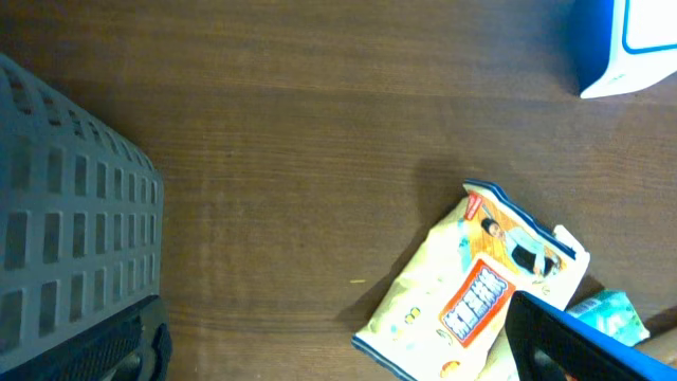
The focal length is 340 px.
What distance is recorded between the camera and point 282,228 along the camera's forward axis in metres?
0.377

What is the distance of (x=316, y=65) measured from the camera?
15.58 inches

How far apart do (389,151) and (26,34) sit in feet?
1.406

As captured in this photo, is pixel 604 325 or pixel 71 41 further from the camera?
pixel 71 41

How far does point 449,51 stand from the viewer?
15.95 inches

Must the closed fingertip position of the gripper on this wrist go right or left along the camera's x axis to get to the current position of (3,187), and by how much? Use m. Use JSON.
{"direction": "left", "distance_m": 0.156}

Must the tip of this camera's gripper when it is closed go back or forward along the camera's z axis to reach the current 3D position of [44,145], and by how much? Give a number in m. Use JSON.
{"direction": "forward", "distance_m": 0.092}

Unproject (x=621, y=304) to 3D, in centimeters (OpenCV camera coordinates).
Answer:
(29.8, 11.9, 35.9)

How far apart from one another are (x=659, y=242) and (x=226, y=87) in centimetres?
53.2

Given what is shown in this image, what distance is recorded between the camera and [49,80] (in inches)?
14.89

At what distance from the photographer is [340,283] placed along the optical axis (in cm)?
37.4

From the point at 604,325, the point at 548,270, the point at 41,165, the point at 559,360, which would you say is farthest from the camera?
the point at 604,325

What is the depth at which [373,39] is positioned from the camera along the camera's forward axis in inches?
15.82

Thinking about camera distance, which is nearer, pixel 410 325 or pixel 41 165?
pixel 41 165

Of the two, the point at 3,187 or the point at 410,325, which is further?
the point at 410,325

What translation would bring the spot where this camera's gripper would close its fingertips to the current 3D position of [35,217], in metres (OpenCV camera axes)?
(-0.159, -0.020, 0.083)

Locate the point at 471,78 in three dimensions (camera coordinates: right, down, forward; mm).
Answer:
(155, -133, 403)

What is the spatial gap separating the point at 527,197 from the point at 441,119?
13.4 cm

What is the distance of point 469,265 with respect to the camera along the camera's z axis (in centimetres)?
34.4

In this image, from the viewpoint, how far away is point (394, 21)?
40.5 cm

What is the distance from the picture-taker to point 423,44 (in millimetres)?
404

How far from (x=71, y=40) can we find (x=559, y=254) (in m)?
0.572

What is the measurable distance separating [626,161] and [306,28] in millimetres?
411

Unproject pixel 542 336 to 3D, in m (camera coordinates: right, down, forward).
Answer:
(0.045, 0.032, 0.075)

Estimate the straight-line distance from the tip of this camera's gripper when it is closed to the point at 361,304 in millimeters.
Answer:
293

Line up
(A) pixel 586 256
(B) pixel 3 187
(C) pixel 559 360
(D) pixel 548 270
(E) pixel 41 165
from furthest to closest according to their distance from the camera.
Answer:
(A) pixel 586 256 → (D) pixel 548 270 → (E) pixel 41 165 → (B) pixel 3 187 → (C) pixel 559 360

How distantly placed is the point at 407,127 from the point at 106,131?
0.294m
